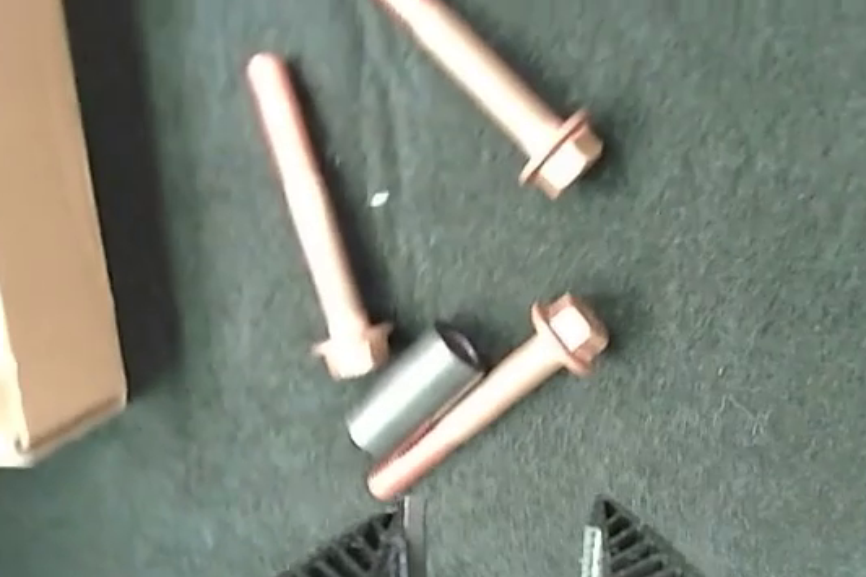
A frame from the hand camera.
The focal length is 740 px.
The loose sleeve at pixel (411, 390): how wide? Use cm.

1.7 cm

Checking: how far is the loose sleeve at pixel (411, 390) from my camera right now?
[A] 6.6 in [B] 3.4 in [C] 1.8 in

[A]

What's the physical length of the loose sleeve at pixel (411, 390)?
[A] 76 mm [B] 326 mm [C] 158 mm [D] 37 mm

[D]

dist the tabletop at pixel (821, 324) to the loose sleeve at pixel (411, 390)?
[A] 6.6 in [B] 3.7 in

[B]

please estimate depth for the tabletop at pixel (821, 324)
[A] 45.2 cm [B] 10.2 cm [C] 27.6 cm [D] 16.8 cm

[D]

